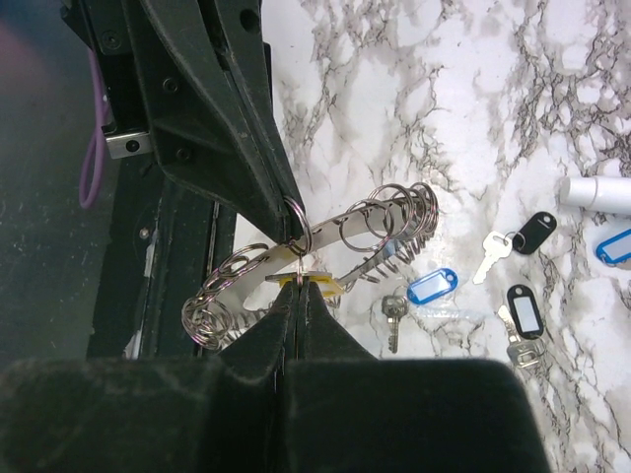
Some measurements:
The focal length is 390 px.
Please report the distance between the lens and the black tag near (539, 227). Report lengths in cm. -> Maybe 35.4 cm.
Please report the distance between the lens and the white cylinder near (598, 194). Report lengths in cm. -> Maybe 32.8 cm.
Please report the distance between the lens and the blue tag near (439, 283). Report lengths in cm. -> Maybe 35.9 cm.
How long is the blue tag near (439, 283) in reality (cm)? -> I'd say 4.9 cm.
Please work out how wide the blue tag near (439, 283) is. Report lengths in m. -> Around 0.022 m across.
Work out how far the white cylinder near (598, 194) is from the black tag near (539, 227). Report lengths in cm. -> Around 5.2 cm.
